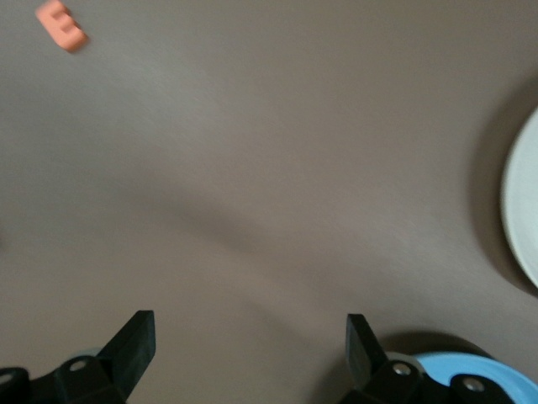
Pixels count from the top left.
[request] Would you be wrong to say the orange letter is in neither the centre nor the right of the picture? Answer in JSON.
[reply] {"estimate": "no"}
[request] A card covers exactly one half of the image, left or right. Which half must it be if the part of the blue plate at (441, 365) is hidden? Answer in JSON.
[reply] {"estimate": "right"}
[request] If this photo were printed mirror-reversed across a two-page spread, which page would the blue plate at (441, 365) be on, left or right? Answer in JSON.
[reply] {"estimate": "left"}
